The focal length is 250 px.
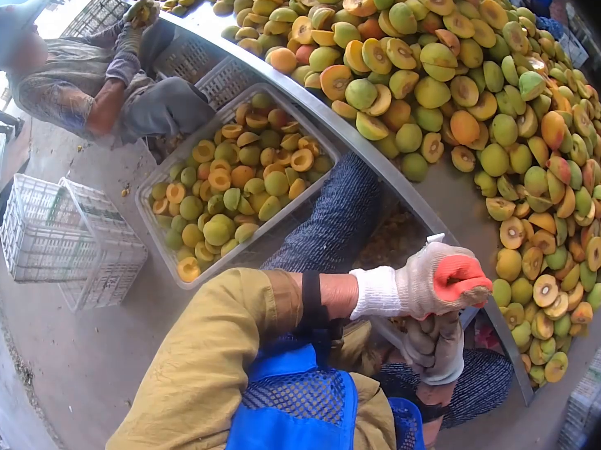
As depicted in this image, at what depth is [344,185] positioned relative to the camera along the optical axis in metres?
0.426

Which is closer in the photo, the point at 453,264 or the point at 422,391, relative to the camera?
the point at 453,264

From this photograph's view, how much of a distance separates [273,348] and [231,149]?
521 millimetres

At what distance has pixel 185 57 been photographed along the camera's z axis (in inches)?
32.50

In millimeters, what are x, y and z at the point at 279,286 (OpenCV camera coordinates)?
(-23, 72, 289)

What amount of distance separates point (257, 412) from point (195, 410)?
0.061m

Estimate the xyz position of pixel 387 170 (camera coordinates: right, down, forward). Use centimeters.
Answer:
(13.7, -8.4, 37.2)

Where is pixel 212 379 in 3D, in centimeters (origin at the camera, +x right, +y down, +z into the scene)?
(-6.5, 12.2, 16.2)

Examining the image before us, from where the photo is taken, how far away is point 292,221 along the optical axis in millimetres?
694

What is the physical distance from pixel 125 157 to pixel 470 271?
1333mm

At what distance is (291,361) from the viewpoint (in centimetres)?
27.2

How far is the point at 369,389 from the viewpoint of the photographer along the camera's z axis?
262 mm

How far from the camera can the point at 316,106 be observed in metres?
0.401

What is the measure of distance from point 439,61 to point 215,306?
46.5 cm

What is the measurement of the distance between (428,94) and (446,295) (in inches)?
12.15

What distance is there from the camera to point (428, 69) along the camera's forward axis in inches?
12.18

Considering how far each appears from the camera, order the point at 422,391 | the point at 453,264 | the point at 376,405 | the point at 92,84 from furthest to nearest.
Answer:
the point at 92,84
the point at 422,391
the point at 376,405
the point at 453,264

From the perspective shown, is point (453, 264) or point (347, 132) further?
point (347, 132)

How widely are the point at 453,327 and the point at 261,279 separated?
24.5 centimetres

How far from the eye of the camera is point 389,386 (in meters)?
0.348

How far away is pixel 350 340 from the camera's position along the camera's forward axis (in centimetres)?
40.9

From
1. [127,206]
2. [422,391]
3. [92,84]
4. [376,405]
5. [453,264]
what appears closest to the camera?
[453,264]

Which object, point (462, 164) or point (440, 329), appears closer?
point (440, 329)
